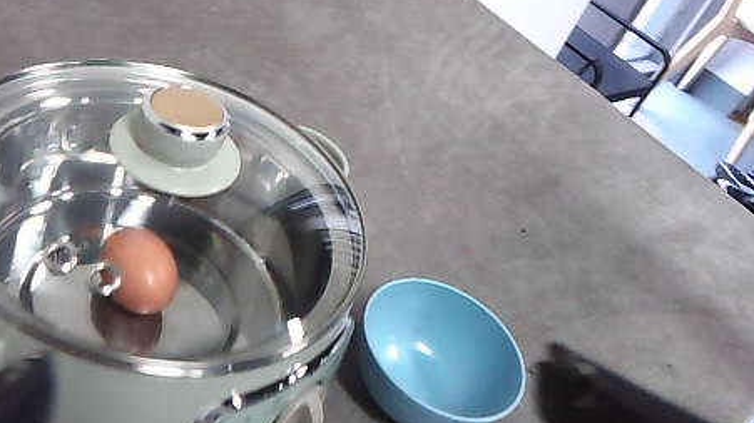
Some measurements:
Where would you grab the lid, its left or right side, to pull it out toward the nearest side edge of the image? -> Left
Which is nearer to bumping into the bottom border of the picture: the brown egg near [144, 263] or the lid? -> The brown egg
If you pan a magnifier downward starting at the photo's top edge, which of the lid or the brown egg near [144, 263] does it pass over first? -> The lid
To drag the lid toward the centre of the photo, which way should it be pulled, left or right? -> Right
